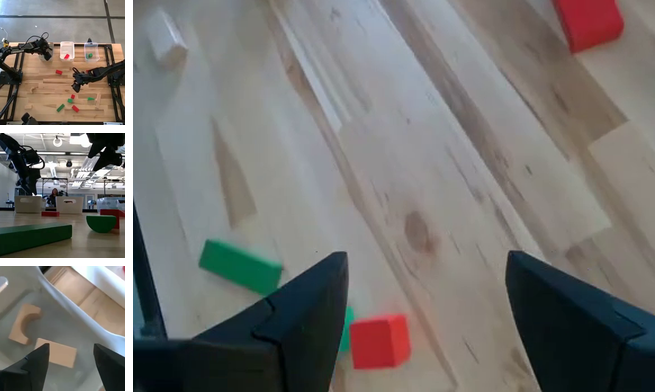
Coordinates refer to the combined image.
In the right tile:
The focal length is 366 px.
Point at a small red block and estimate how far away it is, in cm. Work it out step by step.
Pixel: (381, 340)
Edges: (351, 344), (409, 339)
Span in pixels = √((409 - 351)² + (344 - 339)²) = 58 px
Physical span ≈ 3.9 cm
Distance = focal length × physical span / span in pixels = 366 × 3.9 / 58 = 24.6 cm
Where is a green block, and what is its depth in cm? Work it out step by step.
Pixel: (240, 265)
Edges: (234, 282), (247, 251)
Span in pixels = √((247 - 234)² + (282 - 251)²) = 34 px
Physical span ≈ 2.7 cm
Distance = focal length × physical span / span in pixels = 366 × 2.7 / 34 = 29.1 cm
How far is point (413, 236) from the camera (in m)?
0.264
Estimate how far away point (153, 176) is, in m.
0.370
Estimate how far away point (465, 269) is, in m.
0.247
